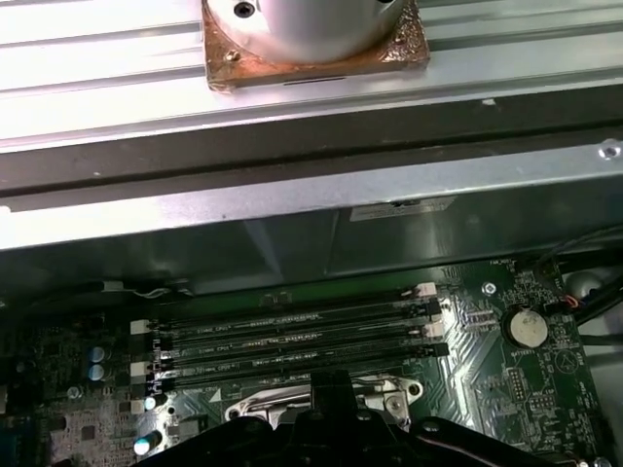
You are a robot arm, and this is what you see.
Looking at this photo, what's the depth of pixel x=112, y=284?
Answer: Roughly 16.9 centimeters.
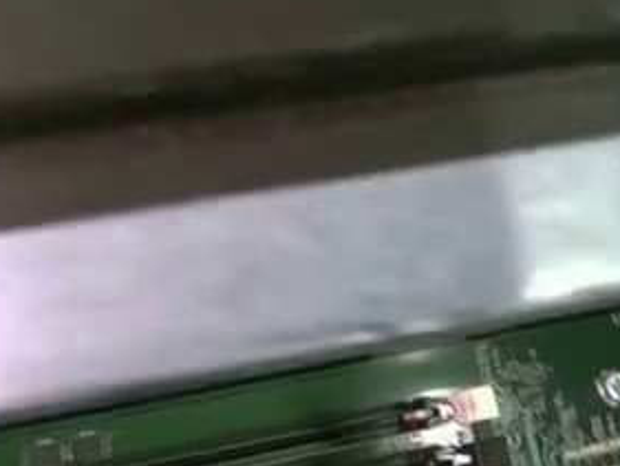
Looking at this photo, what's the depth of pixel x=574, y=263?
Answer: Roughly 20.0 centimeters.
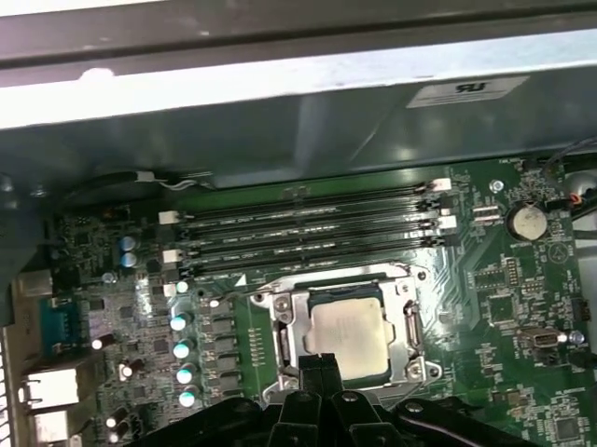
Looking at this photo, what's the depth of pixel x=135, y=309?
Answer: Roughly 20.7 centimeters.
